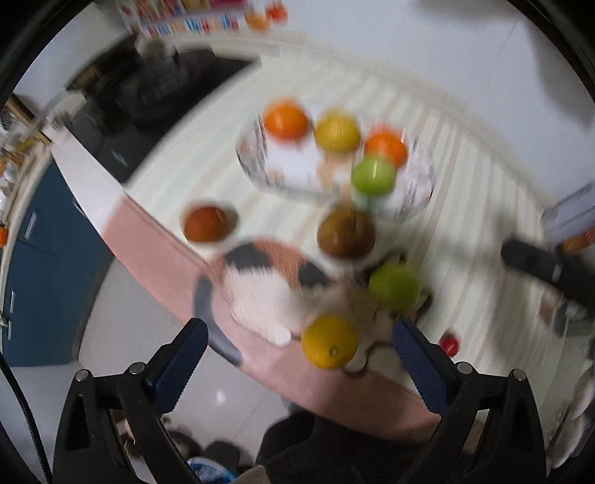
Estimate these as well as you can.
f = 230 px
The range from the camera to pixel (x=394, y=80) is 33.0 cm.
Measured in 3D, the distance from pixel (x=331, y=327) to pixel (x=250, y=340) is 10.1 cm.
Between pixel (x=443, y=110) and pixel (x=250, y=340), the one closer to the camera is pixel (x=250, y=340).
